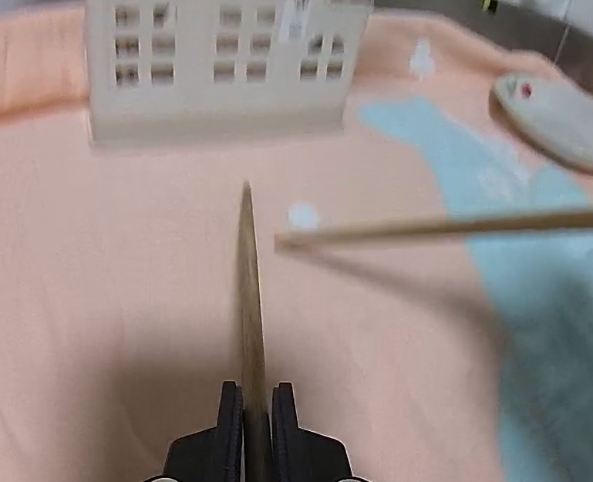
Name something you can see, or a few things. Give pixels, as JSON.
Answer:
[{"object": "wooden chopstick", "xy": [251, 304]}]

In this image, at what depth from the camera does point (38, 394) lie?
158 millimetres

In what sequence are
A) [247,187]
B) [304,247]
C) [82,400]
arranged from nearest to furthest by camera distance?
1. [82,400]
2. [304,247]
3. [247,187]

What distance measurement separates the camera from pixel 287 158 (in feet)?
1.055

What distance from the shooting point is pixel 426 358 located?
208 mm

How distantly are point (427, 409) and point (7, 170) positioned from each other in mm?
278

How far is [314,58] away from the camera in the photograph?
0.311m

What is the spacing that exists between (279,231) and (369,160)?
4.59 inches

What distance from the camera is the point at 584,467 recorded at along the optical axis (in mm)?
173

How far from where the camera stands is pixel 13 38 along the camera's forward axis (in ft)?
0.923

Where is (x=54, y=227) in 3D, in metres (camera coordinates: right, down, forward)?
(-0.128, -0.009, 0.230)

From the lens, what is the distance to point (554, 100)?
0.508m

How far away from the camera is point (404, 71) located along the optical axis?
18.64 inches

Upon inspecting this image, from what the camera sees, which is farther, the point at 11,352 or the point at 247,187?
the point at 247,187

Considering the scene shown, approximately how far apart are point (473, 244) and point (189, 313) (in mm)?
180

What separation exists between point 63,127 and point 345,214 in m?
0.209

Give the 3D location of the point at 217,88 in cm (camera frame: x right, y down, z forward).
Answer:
(-5.0, -10.0, 29.5)

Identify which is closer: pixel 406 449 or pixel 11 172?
pixel 406 449
